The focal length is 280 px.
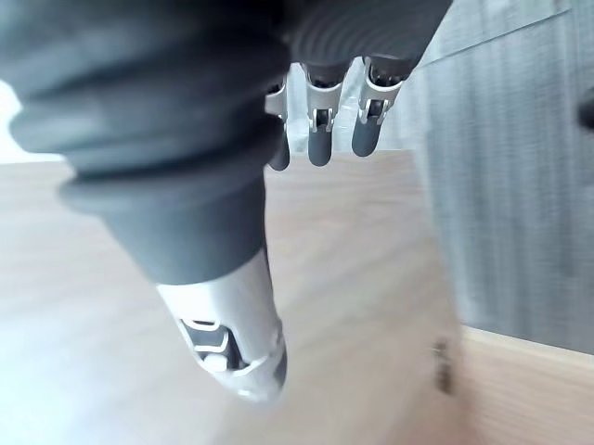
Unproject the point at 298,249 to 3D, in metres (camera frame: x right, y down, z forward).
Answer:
(0.015, 0.024, 0.407)

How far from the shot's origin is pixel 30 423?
0.22 m

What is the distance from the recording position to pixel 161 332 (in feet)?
0.95

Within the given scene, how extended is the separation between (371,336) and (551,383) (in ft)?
1.19

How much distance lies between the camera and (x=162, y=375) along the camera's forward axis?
0.933ft

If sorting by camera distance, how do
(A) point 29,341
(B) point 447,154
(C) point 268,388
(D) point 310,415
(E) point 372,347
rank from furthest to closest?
(B) point 447,154 > (E) point 372,347 > (D) point 310,415 > (A) point 29,341 > (C) point 268,388

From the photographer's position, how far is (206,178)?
0.05 m

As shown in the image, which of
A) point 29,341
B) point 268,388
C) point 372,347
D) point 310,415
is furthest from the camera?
point 372,347

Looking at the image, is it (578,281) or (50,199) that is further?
(578,281)

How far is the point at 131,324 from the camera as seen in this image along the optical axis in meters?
0.28

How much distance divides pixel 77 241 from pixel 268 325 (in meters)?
0.26

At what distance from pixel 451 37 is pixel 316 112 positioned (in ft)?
2.00

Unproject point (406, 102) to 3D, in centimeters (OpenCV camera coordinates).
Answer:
(27.4, -30.2, 65.4)

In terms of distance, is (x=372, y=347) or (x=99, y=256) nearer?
(x=99, y=256)

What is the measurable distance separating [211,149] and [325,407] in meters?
0.43

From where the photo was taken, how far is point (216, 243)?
0.197 ft

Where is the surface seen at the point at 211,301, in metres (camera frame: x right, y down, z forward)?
(-0.018, 0.016, 0.065)

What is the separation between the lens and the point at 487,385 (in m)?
0.59

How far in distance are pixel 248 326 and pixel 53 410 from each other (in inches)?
10.79

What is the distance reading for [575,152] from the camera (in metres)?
0.46

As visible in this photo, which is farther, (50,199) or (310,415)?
(310,415)

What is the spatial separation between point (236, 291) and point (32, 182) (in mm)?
283

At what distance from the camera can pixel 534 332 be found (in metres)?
0.56
